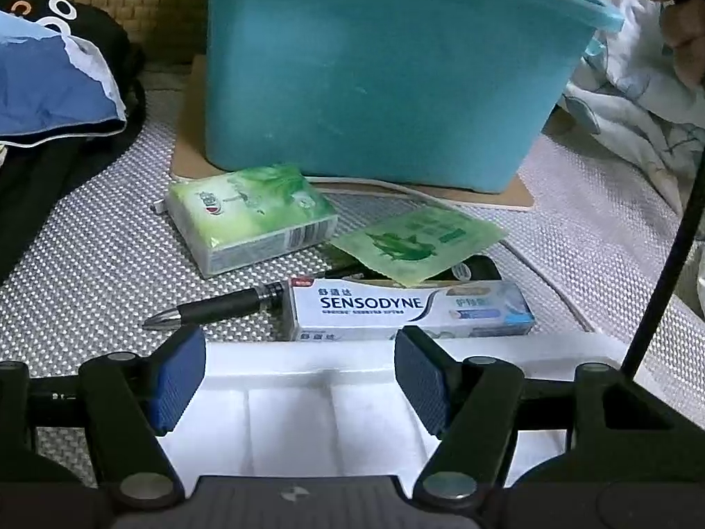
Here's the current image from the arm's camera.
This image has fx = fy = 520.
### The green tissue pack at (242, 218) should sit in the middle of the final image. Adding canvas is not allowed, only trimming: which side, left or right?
right

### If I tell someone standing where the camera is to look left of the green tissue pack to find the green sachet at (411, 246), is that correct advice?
no

